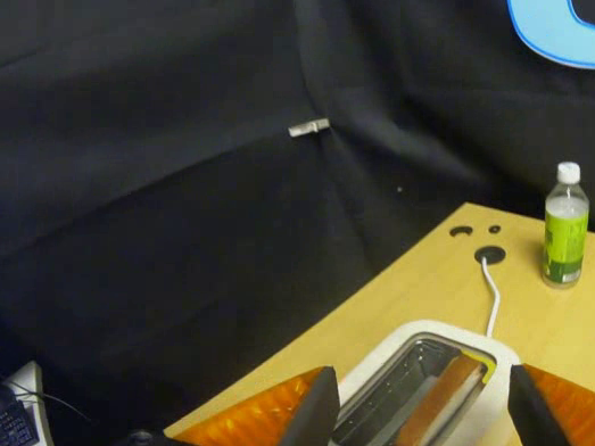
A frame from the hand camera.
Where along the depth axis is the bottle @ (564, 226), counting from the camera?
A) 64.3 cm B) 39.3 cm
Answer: B) 39.3 cm
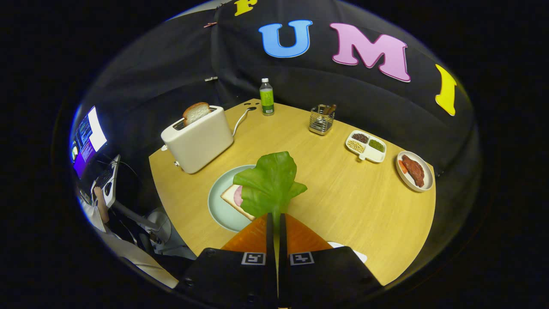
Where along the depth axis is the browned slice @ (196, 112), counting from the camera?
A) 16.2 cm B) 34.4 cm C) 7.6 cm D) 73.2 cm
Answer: B) 34.4 cm
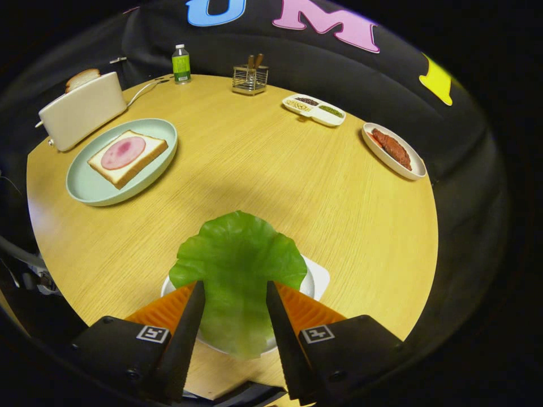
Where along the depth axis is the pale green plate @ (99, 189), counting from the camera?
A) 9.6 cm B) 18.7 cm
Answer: B) 18.7 cm
